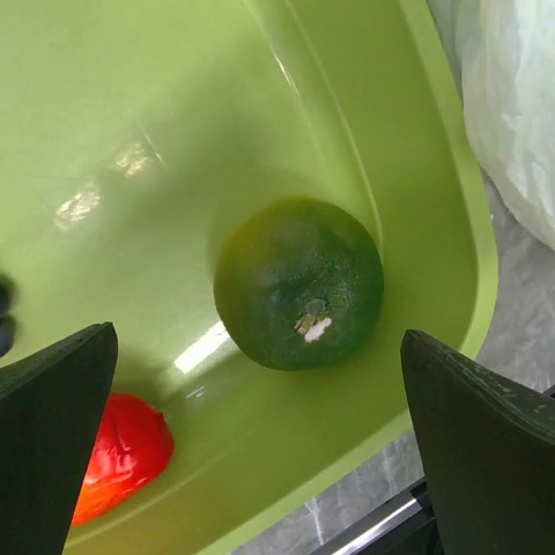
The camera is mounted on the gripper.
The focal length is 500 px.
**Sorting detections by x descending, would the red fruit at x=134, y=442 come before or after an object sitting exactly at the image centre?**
after

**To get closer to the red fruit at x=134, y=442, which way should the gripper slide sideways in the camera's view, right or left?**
left

